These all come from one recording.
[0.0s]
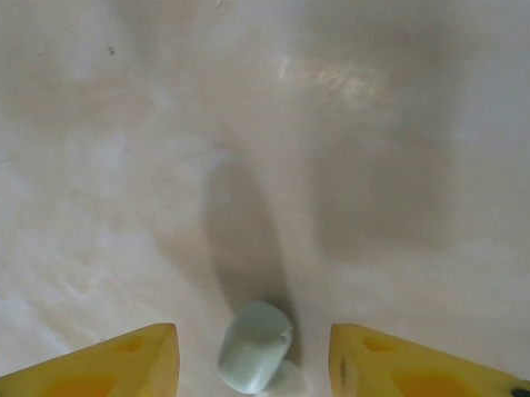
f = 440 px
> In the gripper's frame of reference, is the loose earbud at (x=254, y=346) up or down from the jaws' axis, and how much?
Down 0.8cm
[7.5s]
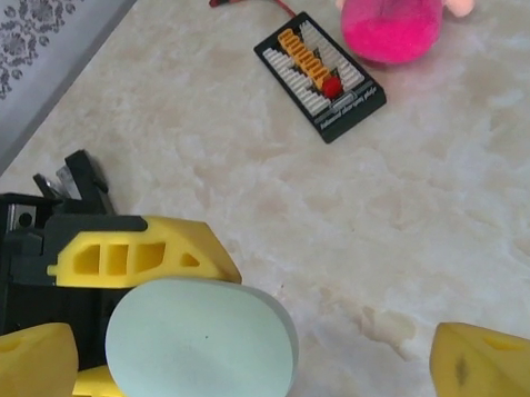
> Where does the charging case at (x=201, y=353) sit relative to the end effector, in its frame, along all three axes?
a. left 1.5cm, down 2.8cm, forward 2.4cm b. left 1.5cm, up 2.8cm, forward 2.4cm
a
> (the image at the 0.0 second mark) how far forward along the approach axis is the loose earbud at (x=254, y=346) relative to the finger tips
0.7cm
